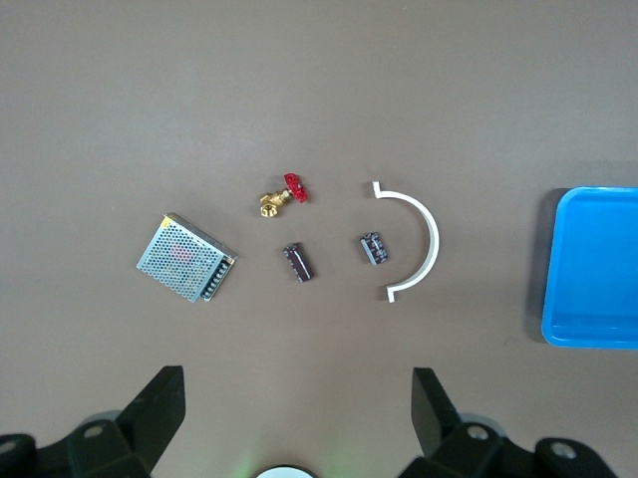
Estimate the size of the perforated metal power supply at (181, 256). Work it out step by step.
Physical size ≈ 12.5 cm
Edges: (153, 238), (220, 281)
Apparent size = √((220 − 153)² + (281 − 238)²) = 80 px
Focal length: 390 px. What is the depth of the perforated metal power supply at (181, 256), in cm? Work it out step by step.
Distance = focal length × physical size / apparent size = 390 × 12.5 / 80 = 60.9 cm
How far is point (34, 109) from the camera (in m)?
0.61
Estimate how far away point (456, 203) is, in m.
0.63
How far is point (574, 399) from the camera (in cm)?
68.4
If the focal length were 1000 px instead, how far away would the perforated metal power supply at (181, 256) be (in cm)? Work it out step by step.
Distance = focal length × physical size / apparent size = 1000 × 12.5 / 80 = 156.2 cm
